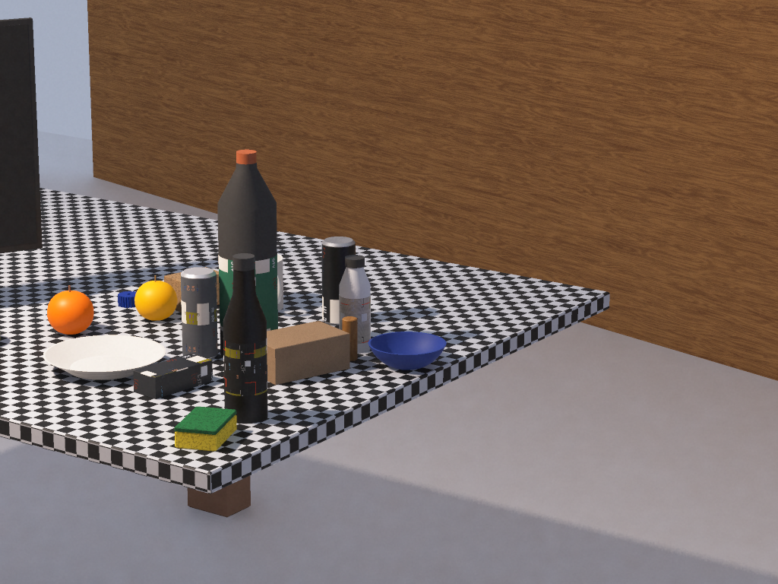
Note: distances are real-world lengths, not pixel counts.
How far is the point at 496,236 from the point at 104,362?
3.743 metres

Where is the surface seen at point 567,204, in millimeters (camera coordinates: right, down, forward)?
(538, -265, 6711)

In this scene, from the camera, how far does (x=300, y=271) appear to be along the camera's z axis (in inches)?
150.30

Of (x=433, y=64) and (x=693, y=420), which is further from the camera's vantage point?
(x=433, y=64)

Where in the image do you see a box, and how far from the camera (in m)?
[172,376], 3.179 m

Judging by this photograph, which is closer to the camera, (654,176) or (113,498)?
(113,498)

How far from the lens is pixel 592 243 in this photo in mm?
6662

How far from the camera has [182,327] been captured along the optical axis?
3332mm

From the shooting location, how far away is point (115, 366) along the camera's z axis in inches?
129.83

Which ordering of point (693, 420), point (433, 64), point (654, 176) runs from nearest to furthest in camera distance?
1. point (693, 420)
2. point (654, 176)
3. point (433, 64)

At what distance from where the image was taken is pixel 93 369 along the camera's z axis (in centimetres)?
328.3

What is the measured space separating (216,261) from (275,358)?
27.33 inches

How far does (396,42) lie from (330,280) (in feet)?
12.308

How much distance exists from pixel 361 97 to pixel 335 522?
2439 millimetres

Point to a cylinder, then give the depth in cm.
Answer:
(352,330), 332.2 cm

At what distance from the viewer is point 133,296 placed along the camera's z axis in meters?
3.602

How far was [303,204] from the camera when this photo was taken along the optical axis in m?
7.669

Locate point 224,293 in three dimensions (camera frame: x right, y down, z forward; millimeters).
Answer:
(-246, 3, 3323)

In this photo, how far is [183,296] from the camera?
3.313m
